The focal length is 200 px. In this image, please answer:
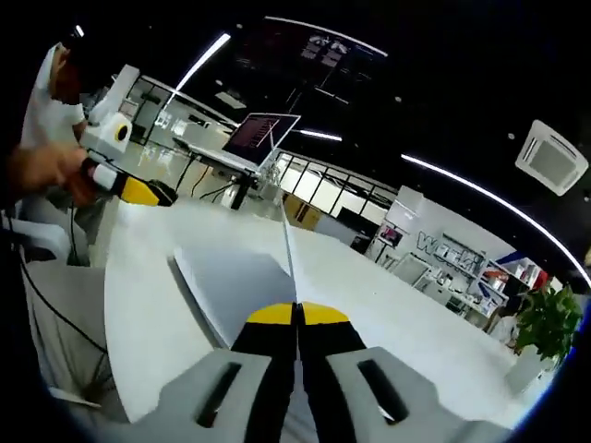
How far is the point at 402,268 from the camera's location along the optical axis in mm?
1839

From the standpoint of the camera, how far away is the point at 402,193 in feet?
16.084

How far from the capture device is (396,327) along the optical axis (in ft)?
1.113

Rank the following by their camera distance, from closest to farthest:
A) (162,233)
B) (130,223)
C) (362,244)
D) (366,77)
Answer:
1. (130,223)
2. (162,233)
3. (366,77)
4. (362,244)

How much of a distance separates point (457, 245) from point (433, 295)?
2.766 metres

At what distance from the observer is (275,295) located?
0.257 meters

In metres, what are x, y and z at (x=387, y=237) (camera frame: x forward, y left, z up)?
(2.871, -1.463, -0.306)

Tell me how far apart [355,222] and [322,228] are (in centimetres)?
102.9

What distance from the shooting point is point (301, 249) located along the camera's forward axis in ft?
2.007

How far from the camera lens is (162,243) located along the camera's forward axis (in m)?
0.242

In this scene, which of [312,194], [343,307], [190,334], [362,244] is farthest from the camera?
[312,194]

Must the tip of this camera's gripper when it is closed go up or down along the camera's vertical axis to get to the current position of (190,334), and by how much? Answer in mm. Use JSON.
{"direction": "down", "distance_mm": 51}

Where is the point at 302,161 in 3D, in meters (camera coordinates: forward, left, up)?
(5.850, -0.197, 1.754)

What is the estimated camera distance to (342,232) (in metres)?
4.915

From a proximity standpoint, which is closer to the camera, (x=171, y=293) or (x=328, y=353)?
(x=328, y=353)

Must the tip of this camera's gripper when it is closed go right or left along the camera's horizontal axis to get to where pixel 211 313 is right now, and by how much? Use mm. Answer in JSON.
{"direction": "left", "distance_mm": 93}

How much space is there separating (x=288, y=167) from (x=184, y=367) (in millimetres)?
6085

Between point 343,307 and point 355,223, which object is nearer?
point 343,307

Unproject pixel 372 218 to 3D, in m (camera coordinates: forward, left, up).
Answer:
(5.342, -2.218, 0.009)

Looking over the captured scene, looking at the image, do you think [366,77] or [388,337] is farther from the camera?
[366,77]

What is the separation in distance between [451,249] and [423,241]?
0.835 metres

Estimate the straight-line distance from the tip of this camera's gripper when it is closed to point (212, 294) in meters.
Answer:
0.123

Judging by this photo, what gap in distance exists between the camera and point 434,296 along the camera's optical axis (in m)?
1.943

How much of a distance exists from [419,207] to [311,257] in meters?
5.140

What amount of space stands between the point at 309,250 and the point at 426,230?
4.968 m

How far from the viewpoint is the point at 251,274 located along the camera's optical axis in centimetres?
28.2

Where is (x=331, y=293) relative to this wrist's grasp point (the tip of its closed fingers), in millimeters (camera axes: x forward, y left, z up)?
(262, -65, -104)
